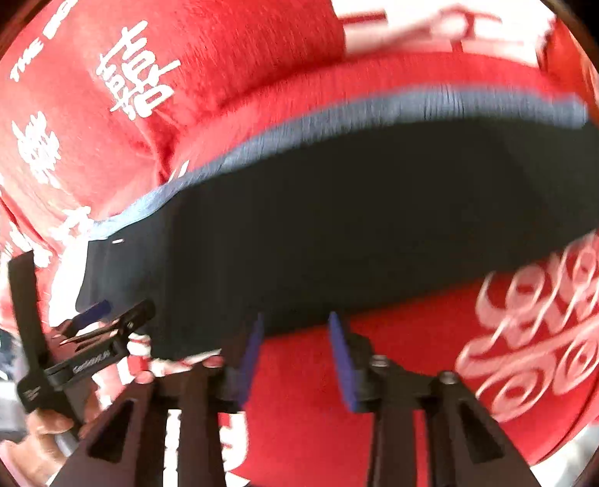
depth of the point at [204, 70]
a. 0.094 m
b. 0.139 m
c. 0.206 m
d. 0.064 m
c. 0.206 m
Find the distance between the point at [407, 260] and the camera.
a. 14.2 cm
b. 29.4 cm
a. 14.2 cm
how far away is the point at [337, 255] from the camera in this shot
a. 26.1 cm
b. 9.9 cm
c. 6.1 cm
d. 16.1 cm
d. 16.1 cm
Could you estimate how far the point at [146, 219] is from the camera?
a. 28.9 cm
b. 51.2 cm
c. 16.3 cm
a. 28.9 cm
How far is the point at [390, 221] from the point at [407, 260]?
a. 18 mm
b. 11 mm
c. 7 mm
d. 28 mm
d. 28 mm
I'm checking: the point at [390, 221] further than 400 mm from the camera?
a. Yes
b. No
b. No
